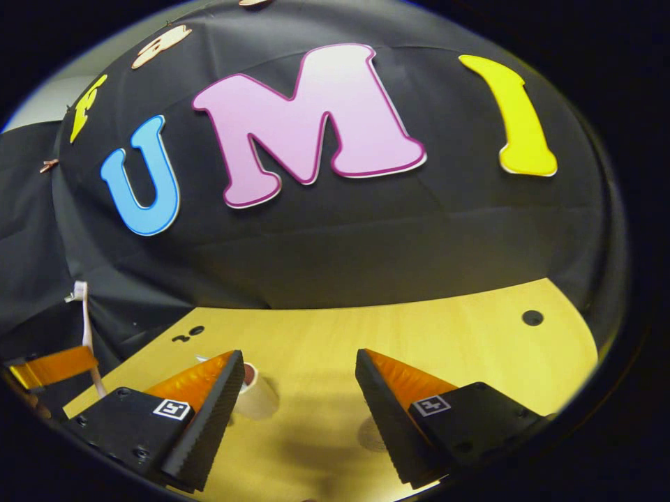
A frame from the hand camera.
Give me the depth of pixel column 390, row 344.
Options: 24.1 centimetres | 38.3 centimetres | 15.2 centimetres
38.3 centimetres
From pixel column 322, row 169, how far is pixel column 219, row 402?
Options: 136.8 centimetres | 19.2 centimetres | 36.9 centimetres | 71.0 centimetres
36.9 centimetres
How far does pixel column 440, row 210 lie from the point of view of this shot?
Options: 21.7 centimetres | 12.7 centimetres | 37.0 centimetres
37.0 centimetres
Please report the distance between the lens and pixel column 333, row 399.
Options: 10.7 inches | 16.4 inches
10.7 inches
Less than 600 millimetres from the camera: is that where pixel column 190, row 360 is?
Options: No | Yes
Yes
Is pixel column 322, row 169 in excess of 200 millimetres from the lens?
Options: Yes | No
Yes
